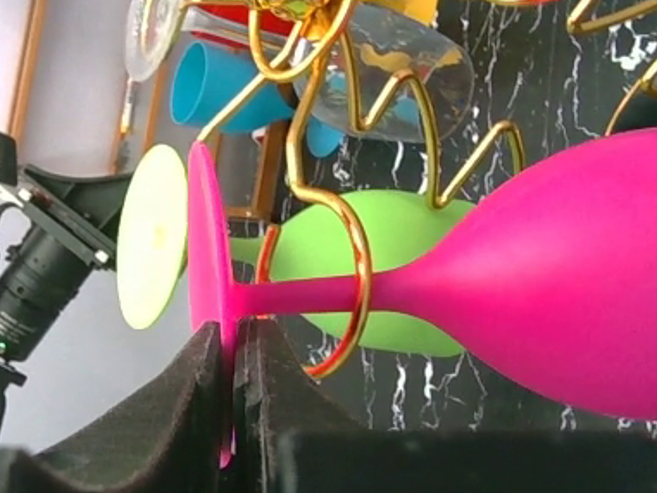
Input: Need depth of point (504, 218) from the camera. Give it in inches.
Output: The depth is 6.7 in.
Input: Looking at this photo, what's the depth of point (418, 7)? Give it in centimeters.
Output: 63.7 cm.
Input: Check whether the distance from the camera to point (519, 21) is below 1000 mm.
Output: Yes.
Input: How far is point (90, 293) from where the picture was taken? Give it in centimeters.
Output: About 86.0 cm.
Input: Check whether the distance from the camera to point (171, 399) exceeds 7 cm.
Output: Yes.
